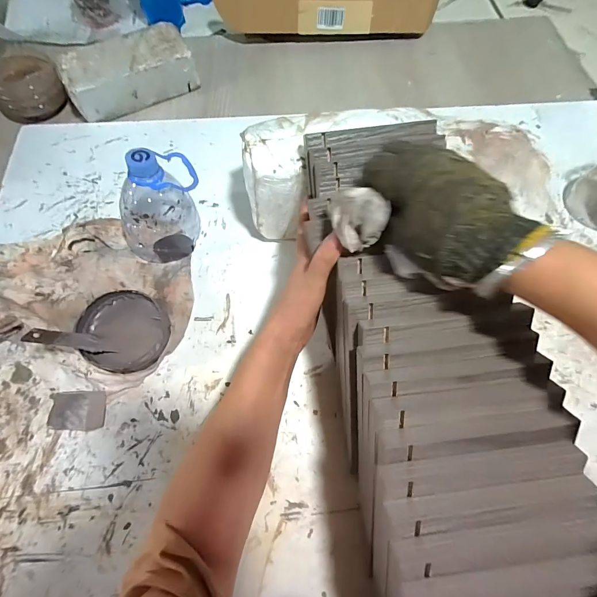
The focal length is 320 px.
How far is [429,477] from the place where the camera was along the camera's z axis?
0.734 feet

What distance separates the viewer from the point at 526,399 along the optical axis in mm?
244

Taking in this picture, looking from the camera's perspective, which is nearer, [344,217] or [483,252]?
[483,252]

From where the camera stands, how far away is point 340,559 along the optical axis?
31.7 centimetres

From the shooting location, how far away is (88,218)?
1.539 feet

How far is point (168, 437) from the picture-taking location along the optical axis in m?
0.36

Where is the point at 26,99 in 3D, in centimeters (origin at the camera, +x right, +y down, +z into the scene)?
(-44.2, -32.3, 52.4)

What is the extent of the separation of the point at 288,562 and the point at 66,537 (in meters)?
0.22

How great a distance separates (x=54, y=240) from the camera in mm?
449

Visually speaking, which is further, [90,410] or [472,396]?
[90,410]

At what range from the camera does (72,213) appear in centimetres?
47.3

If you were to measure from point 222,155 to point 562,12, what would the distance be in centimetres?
88.5

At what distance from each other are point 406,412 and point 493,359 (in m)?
0.08

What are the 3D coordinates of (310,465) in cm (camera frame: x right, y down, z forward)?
(1.3, 18.0, 35.0)

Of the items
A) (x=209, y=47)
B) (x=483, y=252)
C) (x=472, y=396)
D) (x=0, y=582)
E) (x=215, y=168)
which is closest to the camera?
(x=483, y=252)

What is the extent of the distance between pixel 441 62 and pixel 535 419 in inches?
27.13

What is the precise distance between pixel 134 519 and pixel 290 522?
0.522 feet

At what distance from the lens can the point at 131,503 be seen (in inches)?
13.16

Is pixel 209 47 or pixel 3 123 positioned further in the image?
pixel 209 47

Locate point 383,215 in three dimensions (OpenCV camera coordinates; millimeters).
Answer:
(66, -64, 251)

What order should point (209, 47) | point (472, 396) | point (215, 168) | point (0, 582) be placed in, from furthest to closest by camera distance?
1. point (209, 47)
2. point (215, 168)
3. point (0, 582)
4. point (472, 396)

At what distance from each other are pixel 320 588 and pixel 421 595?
0.511 feet

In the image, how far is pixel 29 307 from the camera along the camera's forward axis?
39.8 cm
